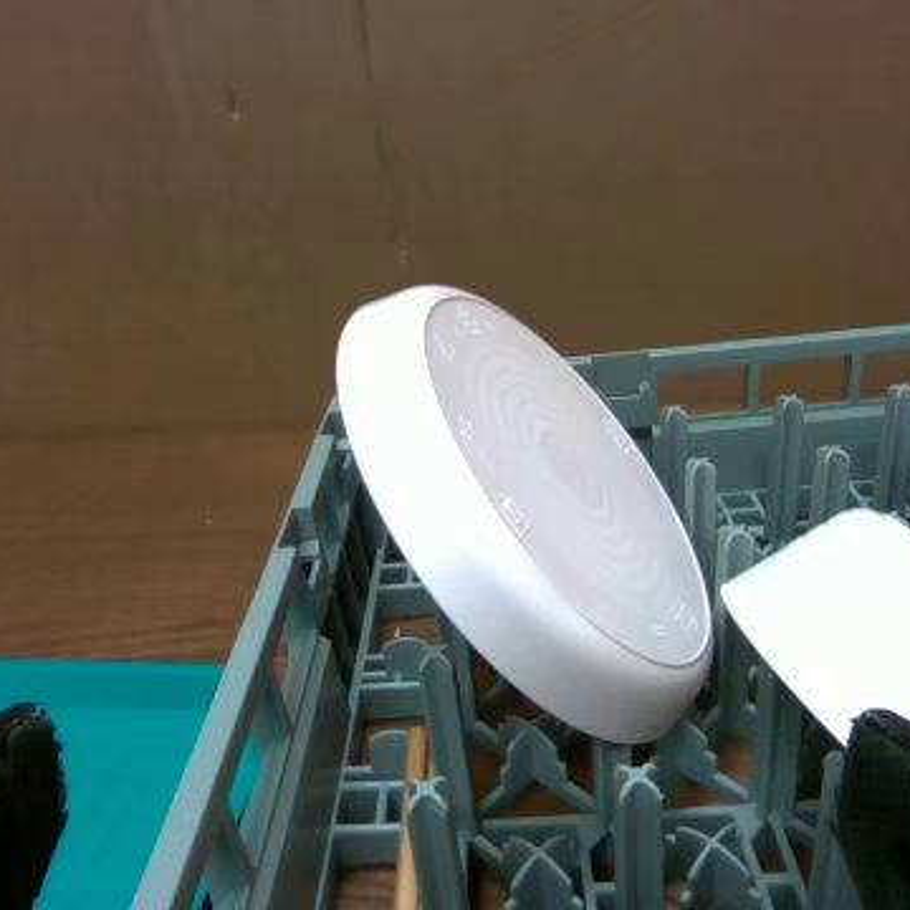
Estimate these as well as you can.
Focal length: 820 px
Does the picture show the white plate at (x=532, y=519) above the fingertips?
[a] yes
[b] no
[a] yes
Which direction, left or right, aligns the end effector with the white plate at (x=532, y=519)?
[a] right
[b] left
[a] right
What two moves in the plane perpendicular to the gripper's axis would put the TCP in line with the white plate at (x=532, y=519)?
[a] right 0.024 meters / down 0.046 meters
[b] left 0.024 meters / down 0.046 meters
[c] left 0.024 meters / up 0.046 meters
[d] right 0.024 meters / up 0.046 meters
[a] right 0.024 meters / down 0.046 meters
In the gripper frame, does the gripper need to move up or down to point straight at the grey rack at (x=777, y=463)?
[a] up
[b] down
[b] down
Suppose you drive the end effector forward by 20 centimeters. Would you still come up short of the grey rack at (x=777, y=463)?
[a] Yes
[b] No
[a] Yes
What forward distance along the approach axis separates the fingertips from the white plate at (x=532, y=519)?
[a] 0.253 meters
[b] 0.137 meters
[b] 0.137 meters
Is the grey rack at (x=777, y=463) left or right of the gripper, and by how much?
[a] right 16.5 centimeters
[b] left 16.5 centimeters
[a] right 16.5 centimeters
